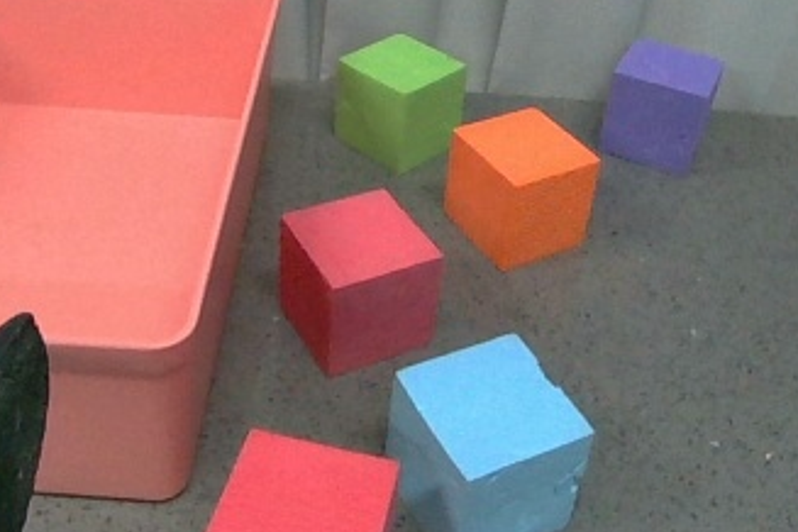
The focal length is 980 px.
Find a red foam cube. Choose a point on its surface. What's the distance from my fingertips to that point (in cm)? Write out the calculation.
Where the fingertips would meet: at (456, 352), depth ≈ 10.2 cm
Red foam cube: at (362, 276), depth ≈ 44.5 cm
Ahead = object depth - fingertip depth = 44.5 - 10.2 = 34.3 cm
Right of the fingertips ≈ -0.8 cm
Down from the fingertips ≈ 2.8 cm
Distance = √(ahead² + right² + down²) = √(34.3² + (-0.8)² + 2.8²) = 34.4 cm
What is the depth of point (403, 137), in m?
0.61
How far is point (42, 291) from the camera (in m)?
0.51
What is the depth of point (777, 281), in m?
0.55
